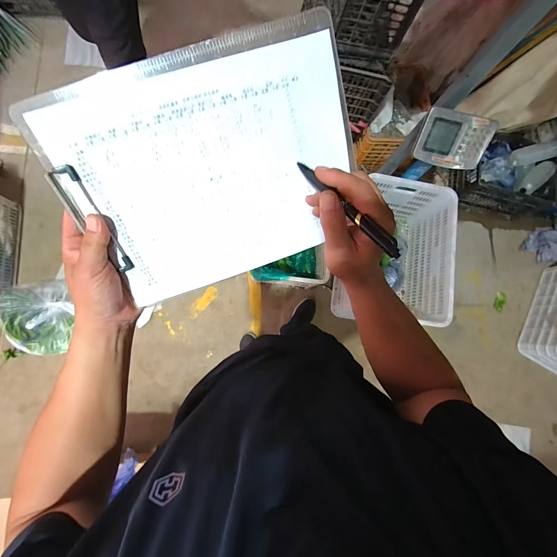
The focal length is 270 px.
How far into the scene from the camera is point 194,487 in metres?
0.211

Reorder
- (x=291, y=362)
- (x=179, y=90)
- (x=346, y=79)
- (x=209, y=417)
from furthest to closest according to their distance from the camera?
(x=346, y=79), (x=291, y=362), (x=209, y=417), (x=179, y=90)

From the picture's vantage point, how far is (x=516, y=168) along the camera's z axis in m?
1.552

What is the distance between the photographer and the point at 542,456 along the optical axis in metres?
1.468

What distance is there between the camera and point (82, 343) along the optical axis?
318 mm

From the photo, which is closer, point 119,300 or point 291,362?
point 119,300

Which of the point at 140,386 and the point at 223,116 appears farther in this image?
the point at 140,386

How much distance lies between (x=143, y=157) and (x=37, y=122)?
8.8 cm

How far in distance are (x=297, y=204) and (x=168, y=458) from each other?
0.955 feet

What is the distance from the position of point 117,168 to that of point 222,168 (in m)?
0.103

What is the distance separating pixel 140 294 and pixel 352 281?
256mm

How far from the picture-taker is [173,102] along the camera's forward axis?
0.268 meters

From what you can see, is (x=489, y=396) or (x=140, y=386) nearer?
(x=140, y=386)

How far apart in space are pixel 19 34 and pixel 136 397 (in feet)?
6.758

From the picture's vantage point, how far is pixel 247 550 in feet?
0.532

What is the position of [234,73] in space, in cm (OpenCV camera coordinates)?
(-4.2, -19.9, 27.0)

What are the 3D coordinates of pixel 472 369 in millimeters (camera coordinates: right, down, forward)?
(1187, 557, 1610)

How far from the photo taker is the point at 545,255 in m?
1.726

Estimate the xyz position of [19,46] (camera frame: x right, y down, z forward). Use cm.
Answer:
(-141.2, -126.8, 156.7)

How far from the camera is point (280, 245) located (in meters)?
0.340

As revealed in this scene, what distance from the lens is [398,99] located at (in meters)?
1.522

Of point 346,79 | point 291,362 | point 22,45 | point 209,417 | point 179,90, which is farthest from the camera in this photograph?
point 22,45
